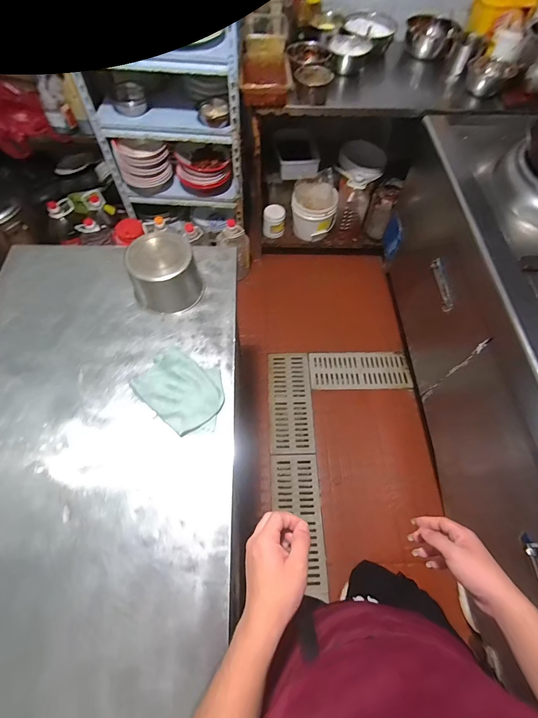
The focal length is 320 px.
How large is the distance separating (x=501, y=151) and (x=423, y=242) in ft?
1.782

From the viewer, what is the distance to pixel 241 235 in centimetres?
164.8

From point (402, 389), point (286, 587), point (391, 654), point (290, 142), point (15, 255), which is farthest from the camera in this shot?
point (290, 142)

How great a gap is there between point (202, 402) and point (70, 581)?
14.27 inches

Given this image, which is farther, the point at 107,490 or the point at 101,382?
the point at 101,382

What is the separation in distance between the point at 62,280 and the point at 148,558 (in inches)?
26.89

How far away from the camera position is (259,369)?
1667 mm

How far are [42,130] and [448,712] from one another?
2.326 metres

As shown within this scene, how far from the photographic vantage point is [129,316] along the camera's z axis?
78.3cm

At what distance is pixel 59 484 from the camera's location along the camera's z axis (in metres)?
0.600

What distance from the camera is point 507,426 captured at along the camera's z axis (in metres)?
0.862

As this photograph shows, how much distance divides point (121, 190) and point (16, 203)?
52.5cm

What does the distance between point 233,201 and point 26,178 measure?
1.249 m

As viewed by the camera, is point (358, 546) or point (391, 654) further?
point (358, 546)

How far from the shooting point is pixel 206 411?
658 mm

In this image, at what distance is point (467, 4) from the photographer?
1.496 metres

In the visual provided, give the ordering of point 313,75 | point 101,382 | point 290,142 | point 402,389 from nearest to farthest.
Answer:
point 101,382, point 313,75, point 402,389, point 290,142

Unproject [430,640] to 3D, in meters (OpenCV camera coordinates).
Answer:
(0.168, 0.292, 0.334)

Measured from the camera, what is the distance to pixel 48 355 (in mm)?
718

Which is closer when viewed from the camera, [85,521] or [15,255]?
[85,521]

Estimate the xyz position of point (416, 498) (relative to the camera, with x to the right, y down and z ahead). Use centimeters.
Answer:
(59.9, 56.7, 130.5)

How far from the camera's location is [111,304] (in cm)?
80.1

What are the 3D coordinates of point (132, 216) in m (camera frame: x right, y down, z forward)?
(-0.736, -0.767, 1.742)
